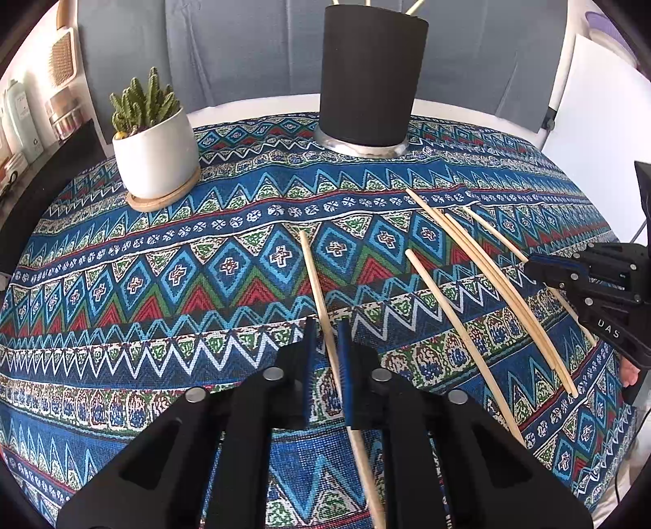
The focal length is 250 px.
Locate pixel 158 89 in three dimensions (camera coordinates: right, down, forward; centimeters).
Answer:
(-13.8, -14.7, 13.5)

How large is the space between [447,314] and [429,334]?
0.019 meters

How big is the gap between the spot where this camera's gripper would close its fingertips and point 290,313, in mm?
21

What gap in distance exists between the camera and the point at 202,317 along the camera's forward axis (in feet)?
0.425

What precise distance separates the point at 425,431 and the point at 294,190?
192 millimetres

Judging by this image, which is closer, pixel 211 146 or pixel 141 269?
pixel 141 269

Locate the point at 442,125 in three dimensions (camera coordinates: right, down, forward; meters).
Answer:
(0.201, -0.237, 0.346)

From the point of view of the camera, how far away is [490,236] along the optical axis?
18.7 centimetres

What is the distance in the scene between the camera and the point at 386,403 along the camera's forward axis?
0.220 ft

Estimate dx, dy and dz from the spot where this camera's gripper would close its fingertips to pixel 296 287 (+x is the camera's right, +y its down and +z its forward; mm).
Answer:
(-17, -22, 15)

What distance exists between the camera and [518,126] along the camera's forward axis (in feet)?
1.609

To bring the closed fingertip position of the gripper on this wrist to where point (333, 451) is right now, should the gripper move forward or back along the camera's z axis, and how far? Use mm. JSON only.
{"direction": "back", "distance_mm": 38}

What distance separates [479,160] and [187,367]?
0.391 m

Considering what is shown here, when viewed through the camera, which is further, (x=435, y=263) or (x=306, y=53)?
(x=306, y=53)

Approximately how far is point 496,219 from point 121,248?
0.344m

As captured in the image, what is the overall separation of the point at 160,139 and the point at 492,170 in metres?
0.377

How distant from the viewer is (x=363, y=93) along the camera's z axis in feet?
0.644

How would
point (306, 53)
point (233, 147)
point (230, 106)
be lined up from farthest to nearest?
point (230, 106)
point (306, 53)
point (233, 147)

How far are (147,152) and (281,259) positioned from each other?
0.138 meters

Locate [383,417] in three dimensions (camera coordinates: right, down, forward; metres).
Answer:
(0.018, 0.046, 0.064)

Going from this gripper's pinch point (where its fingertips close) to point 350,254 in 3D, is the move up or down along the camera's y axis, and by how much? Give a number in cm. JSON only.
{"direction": "up", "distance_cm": 4.2}

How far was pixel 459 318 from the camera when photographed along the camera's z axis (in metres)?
0.137

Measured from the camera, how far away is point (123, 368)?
10.3 centimetres

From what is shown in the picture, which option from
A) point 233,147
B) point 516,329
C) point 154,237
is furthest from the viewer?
point 233,147

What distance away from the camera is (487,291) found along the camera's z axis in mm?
151

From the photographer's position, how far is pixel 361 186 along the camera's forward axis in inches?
8.36

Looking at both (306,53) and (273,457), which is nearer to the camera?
(273,457)
